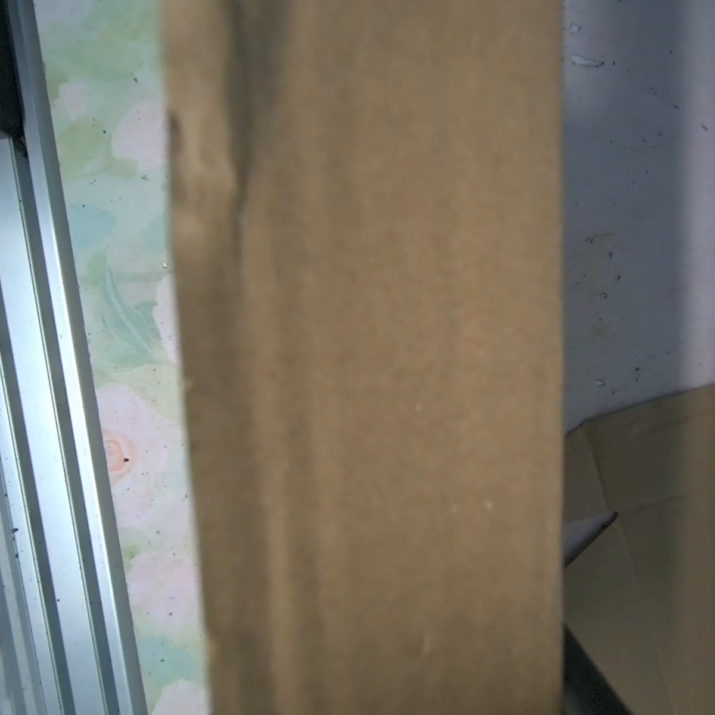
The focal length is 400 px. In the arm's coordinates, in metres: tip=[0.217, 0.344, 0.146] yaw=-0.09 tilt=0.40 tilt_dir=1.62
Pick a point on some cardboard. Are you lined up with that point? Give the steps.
Cardboard: pixel (332, 634)
Going straight down, the gripper lands at: (421, 452)
Gap right in the picture ≈ -0.010 m
Gap up in the picture ≈ 0.015 m, after correcting for the viewing angle (in raw pixels, the point is below the landing spot)
Picture right, in the arm's axes = (cos(yaw), sin(yaw)) = (cos(-0.09), sin(-0.09)) = (0.996, -0.090)
Picture up, in the arm's axes = (-sin(yaw), cos(yaw)) = (0.090, 0.996)
Move = gap right * picture right + gap up * picture up = -0.010 * (0.996, -0.090) + 0.015 * (0.090, 0.996) = (-0.009, 0.016) m
Goal = tip + move = (0.217, 0.344) + (-0.009, 0.016) = (0.208, 0.360) m
Distance to move = sqrt((-0.009)^2 + 0.016^2) = 0.018 m
Lined up (within 0.02 m)? 0.018 < 0.02, so yes
